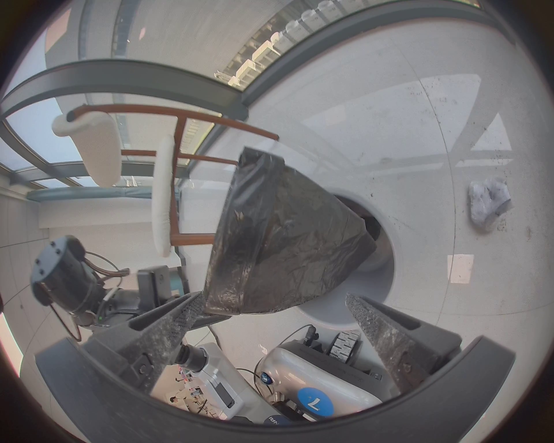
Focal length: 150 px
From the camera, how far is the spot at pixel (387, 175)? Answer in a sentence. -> It's 33 centimeters away.
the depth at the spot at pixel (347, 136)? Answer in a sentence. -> The depth is 40 centimeters.
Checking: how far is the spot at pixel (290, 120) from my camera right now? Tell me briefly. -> Roughly 55 centimeters from the viewpoint.
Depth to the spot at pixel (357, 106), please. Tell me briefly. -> Approximately 35 centimeters.
